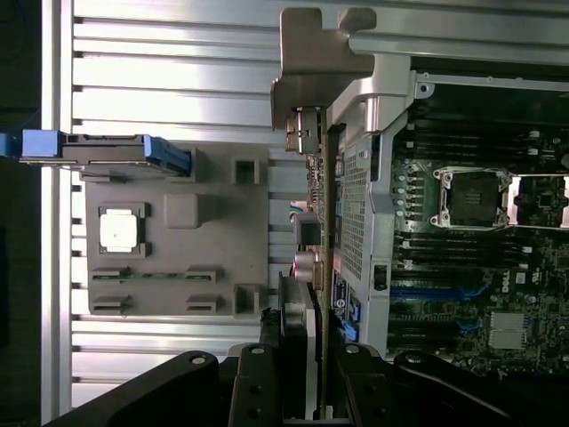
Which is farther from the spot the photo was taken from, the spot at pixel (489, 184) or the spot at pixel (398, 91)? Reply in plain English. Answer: The farther one is the spot at pixel (489, 184).
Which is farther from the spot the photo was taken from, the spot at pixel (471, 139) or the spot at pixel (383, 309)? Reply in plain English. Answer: The farther one is the spot at pixel (471, 139).
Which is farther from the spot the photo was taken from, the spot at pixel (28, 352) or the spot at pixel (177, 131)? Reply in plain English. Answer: The farther one is the spot at pixel (28, 352).
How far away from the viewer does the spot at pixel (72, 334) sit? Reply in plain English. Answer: Close to 17.0 inches.
